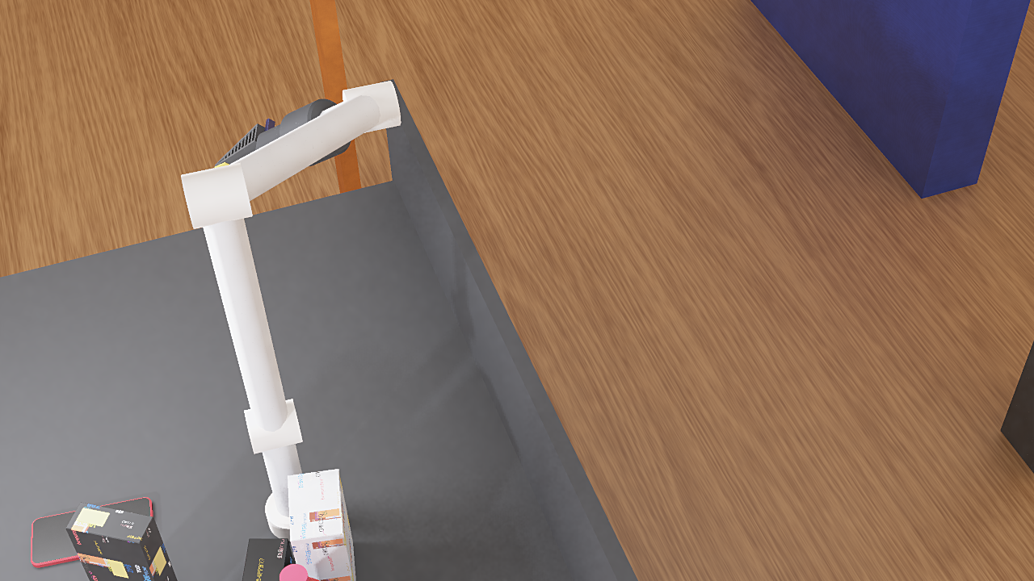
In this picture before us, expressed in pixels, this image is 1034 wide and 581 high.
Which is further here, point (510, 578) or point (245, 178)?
point (510, 578)

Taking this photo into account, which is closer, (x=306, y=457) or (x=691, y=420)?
(x=306, y=457)

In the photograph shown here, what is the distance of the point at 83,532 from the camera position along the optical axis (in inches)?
57.50

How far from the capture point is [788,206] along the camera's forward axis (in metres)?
2.961

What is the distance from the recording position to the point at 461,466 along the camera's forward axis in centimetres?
173.8

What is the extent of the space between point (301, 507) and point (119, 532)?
19.7 cm

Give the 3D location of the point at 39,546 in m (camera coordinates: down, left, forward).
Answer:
(0.316, 0.589, 1.658)

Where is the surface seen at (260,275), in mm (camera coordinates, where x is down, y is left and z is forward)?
(-22, 380, 1993)

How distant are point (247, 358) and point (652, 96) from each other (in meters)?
1.995

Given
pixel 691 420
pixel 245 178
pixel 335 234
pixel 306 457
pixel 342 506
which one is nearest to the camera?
pixel 245 178

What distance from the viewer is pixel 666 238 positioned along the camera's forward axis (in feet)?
9.515

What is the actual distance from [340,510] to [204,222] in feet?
1.340

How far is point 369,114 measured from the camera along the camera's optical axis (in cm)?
150.8

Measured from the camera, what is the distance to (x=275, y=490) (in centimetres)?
161.4

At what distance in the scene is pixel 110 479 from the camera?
173.7cm

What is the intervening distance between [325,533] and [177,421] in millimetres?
406

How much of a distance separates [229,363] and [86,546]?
437mm

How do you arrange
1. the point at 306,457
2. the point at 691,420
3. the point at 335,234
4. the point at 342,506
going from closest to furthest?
the point at 342,506 < the point at 306,457 < the point at 335,234 < the point at 691,420

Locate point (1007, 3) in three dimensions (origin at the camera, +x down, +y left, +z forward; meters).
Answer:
(-0.563, -0.962, 2.637)

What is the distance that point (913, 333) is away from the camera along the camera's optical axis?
105.90 inches

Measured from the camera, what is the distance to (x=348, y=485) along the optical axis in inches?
67.78

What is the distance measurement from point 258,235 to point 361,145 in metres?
1.120
